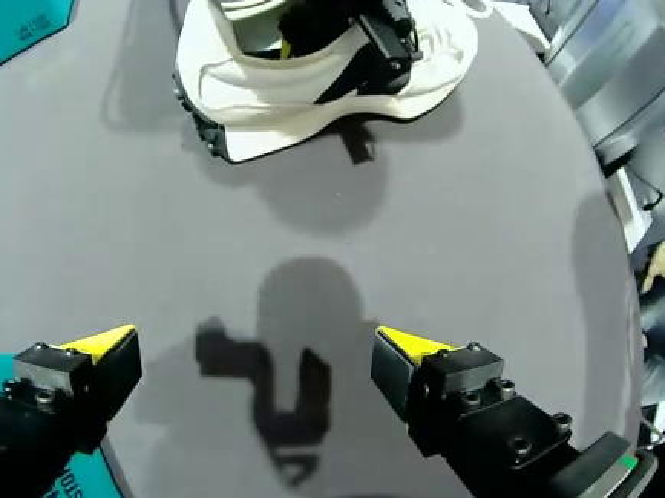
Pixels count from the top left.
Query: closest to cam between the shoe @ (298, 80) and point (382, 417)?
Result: The shoe @ (298, 80), I think.
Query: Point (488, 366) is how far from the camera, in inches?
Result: Depth: 3.0 inches.
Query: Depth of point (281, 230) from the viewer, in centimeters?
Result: Roughly 23.3 centimeters.
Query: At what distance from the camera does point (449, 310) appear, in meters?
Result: It's roughly 0.243 meters from the lens.
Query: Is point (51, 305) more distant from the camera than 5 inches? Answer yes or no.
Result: Yes
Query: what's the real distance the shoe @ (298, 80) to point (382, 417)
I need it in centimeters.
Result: Estimated: 24.0 centimeters.
